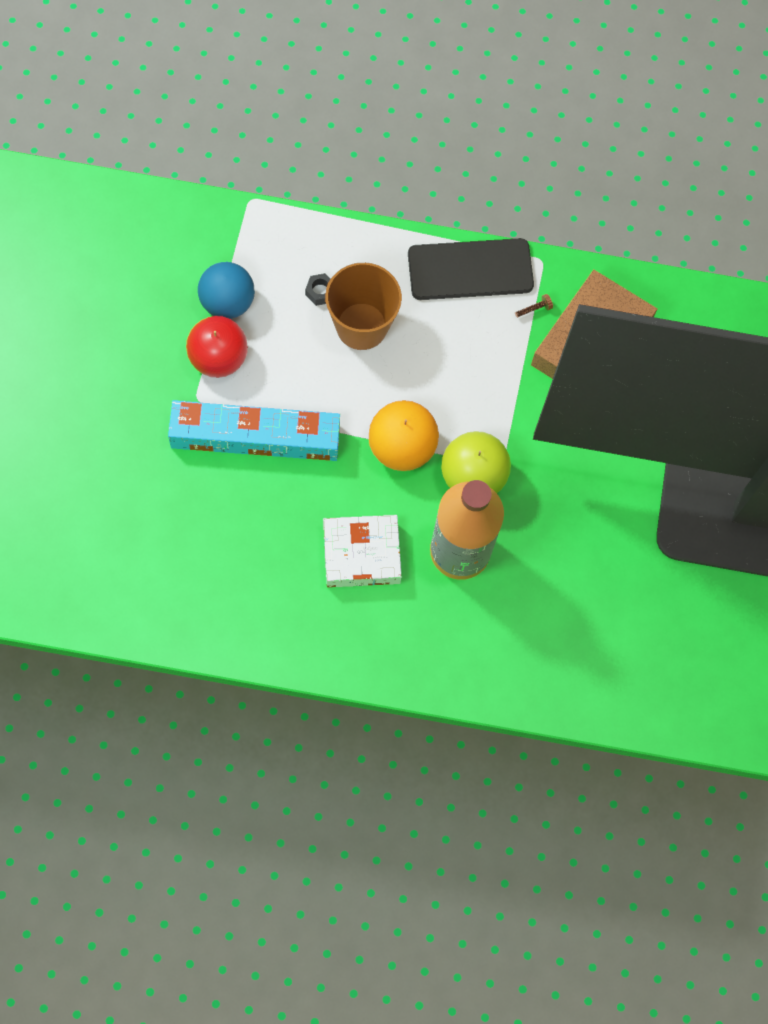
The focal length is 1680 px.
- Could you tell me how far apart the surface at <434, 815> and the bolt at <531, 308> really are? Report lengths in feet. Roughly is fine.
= 3
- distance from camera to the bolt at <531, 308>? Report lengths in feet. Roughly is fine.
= 7
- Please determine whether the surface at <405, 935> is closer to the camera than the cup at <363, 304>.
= No.
